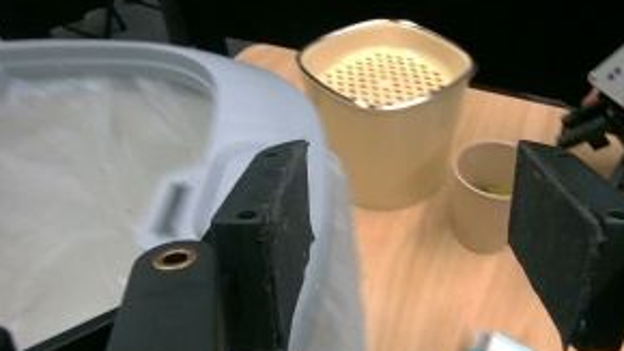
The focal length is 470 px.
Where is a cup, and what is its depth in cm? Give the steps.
Pixel: (483, 162)
Endpoints: (474, 250), (486, 141)
Apparent size = √((486 − 474)² + (250 − 141)²) = 110 px
Real size ≈ 9.8 cm
Depth = focal length × real size ÷ apparent size = 470 × 9.8 ÷ 110 = 41.9 cm
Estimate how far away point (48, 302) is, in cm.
26.1
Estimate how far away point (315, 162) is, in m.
0.14
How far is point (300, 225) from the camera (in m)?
0.10
